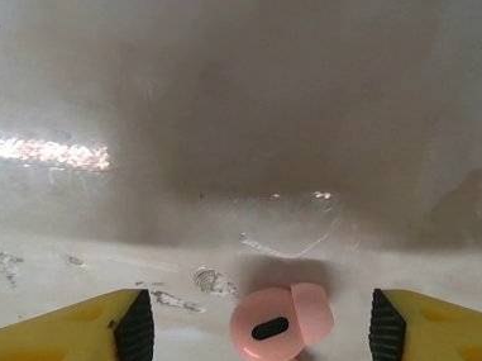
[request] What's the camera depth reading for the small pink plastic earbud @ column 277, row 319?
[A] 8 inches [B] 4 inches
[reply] B
